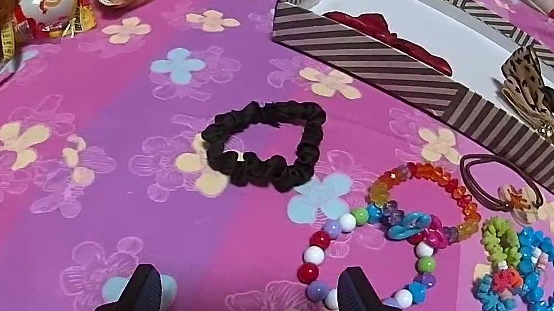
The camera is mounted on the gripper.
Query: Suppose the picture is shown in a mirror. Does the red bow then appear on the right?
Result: no
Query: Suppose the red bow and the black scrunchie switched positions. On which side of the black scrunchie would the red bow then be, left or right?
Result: left
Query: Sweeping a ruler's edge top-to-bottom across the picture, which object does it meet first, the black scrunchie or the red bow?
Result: the red bow
